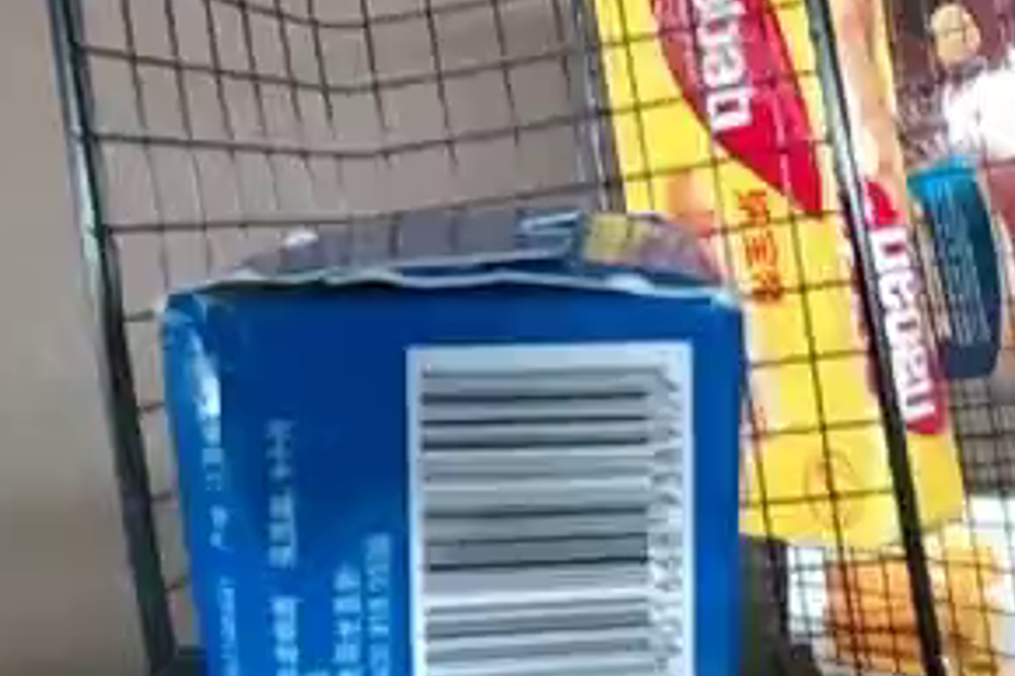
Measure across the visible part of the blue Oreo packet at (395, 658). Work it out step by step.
Actual span ~ 4.3 cm
Edges: (208, 658), (733, 658)
Span in the image = 733 - 208 = 525 px
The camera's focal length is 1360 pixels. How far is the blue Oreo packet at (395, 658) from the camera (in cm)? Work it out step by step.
Depth = focal length * actual span / span in the image = 1360 * 4.3 / 525 = 11.1 cm
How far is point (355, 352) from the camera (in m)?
0.104
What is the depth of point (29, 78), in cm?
68.6
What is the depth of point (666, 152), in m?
0.422
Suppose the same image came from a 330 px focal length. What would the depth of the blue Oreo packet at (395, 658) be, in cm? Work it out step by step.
Depth = focal length * actual span / span in the image = 330 * 4.3 / 525 = 2.7 cm
